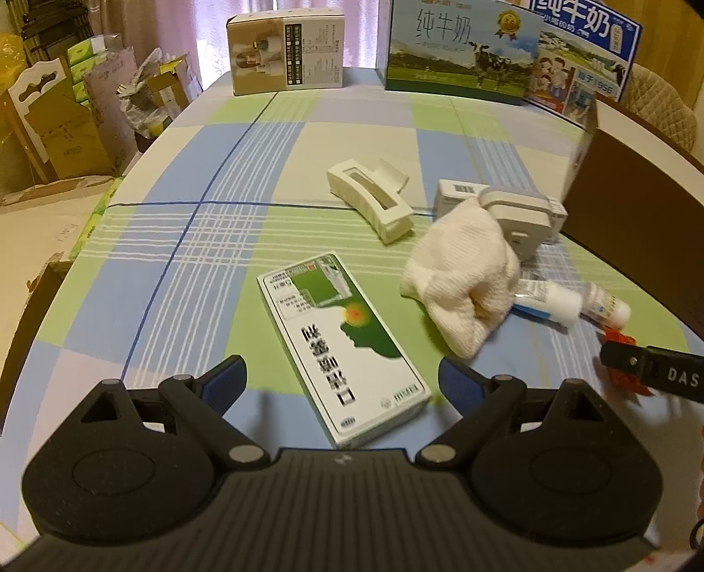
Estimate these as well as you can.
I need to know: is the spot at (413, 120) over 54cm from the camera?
No.
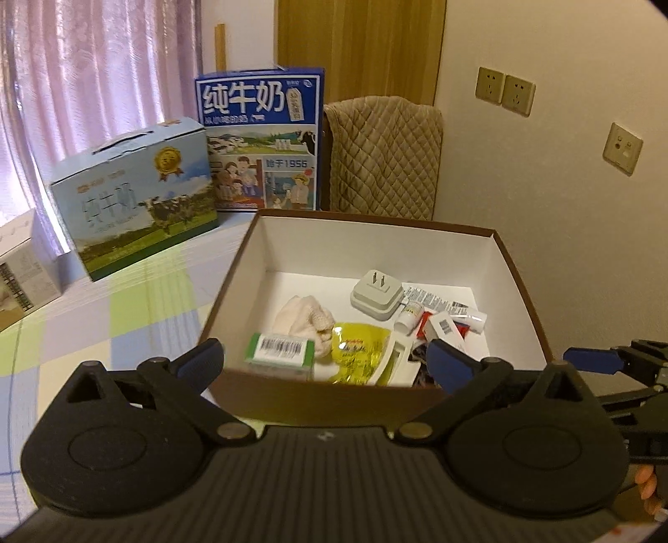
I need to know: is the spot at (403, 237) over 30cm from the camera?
Yes.
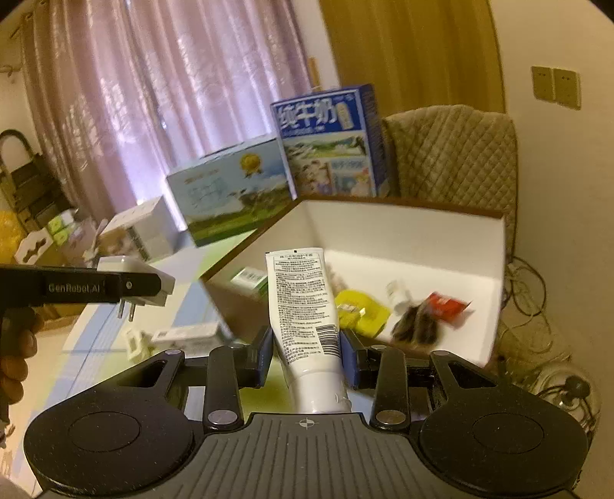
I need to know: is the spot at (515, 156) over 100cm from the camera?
No.
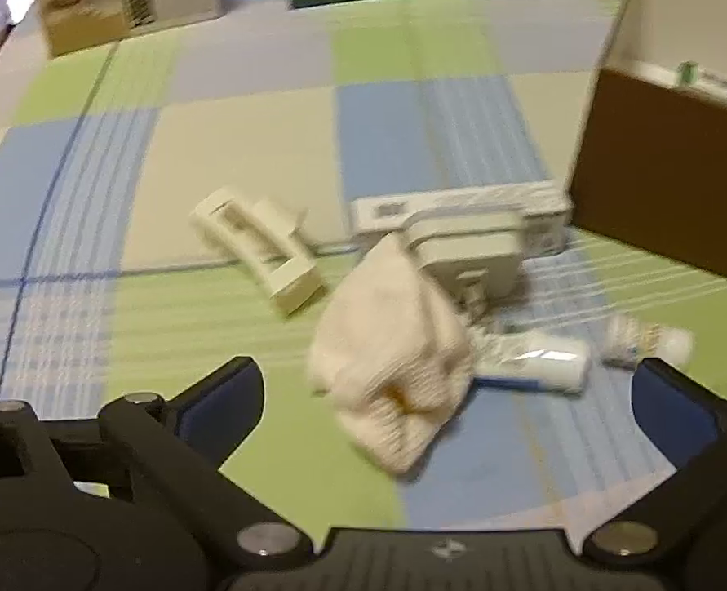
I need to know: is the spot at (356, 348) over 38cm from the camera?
No.
